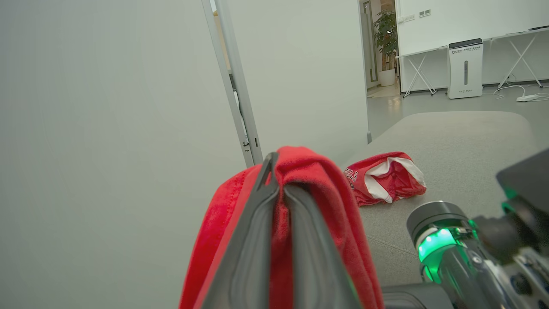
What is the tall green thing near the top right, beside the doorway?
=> A potted plant
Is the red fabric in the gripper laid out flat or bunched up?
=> It is bunched up and draped around the gripper's jaws.
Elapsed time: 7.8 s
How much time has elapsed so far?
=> 7.8 seconds
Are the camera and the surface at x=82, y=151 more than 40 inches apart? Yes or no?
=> No.
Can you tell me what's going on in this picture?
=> A robot's gripper is holding up a piece of red fabric in a pale room, with a red and white item lying behind it and another robotic arm with a green light to the right.
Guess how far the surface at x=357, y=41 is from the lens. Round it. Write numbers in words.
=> Fifty inches.
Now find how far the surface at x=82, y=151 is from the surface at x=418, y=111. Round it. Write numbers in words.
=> One hundred thirty inches.
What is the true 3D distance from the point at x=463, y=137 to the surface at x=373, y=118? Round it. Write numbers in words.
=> Ninety-one inches.
